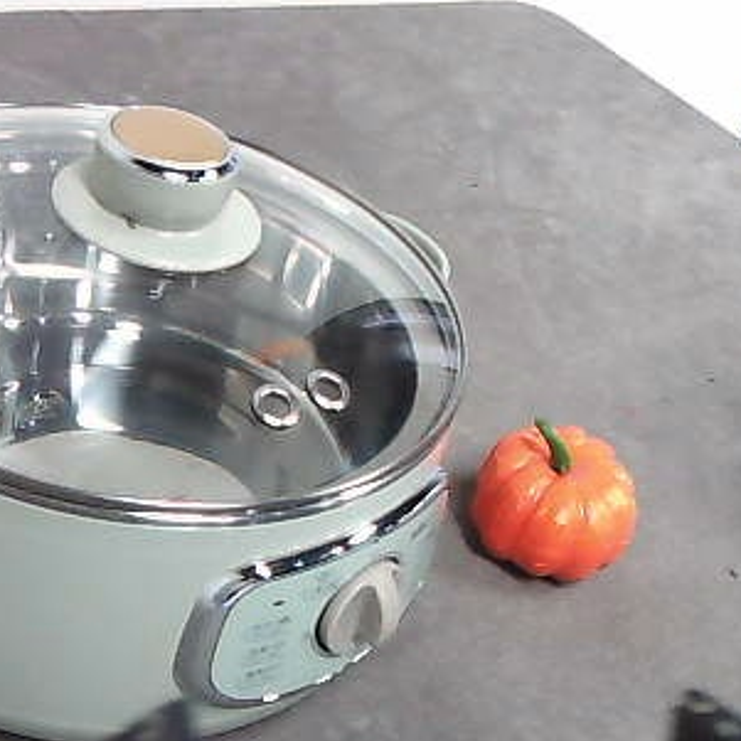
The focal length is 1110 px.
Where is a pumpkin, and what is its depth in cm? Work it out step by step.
Position in the image: (552, 498)
Endpoints: (479, 483), (635, 518)
Apparent size = sqrt((635 - 479)^2 + (518 - 483)^2) = 160 px
True size: about 7.8 cm
Depth = focal length * true size / apparent size = 1110 * 7.8 / 160 = 54.1 cm
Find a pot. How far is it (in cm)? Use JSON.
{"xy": [109, 380], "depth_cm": 51.0}
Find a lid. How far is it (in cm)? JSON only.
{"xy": [104, 308], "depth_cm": 48.4}
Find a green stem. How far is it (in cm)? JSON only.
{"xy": [557, 444], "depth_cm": 53.7}
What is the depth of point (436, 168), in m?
0.850
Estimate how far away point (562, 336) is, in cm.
72.9
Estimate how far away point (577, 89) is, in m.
1.061
